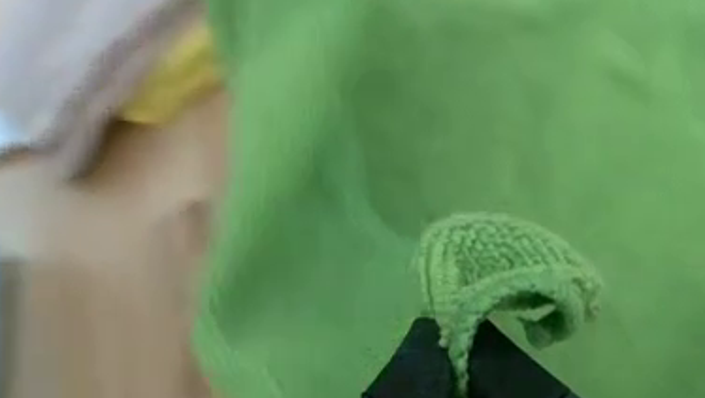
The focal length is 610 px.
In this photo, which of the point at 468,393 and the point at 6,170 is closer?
the point at 468,393

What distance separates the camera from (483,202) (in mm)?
208

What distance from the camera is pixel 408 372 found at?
0.256ft

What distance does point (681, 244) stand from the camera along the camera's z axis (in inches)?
7.10

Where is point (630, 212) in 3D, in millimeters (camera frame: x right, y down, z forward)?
(89, 4, 190)

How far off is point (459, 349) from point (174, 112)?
24.5cm

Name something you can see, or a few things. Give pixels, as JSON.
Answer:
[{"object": "hem", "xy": [504, 272]}]

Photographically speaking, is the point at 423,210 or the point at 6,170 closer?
the point at 423,210

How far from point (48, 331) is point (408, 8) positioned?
0.696 feet

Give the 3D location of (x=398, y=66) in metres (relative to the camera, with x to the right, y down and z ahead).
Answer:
(0.018, -0.051, 0.240)

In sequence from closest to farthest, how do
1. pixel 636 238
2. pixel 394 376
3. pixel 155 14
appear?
pixel 394 376 → pixel 636 238 → pixel 155 14

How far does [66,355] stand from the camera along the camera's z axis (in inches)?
10.62

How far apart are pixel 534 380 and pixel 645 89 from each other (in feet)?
0.536

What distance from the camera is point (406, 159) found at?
0.223m

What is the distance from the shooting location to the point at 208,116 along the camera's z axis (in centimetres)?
29.1

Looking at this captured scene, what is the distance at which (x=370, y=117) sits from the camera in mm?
230

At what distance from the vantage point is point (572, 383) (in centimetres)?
17.3

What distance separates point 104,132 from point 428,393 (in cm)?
28.4
